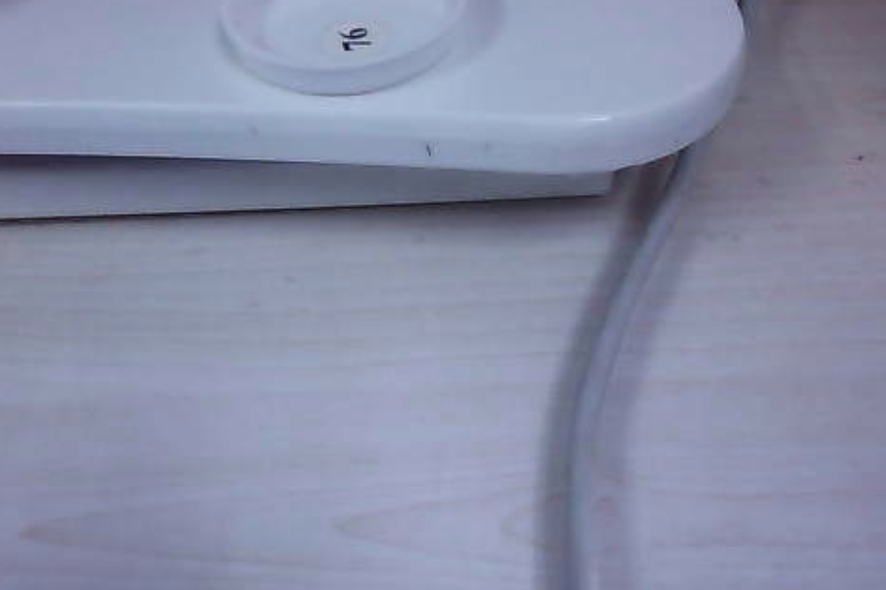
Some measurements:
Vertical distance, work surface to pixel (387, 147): 0.050 meters
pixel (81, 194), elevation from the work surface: 0.019 meters
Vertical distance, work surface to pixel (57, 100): 0.057 meters
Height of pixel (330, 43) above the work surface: 0.060 meters
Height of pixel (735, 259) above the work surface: 0.000 meters
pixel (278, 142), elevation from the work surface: 0.050 meters
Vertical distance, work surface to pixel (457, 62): 0.058 meters
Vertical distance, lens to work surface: 0.186 meters
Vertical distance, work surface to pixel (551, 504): 0.000 meters
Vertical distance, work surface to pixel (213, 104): 0.057 meters
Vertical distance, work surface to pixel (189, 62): 0.057 meters
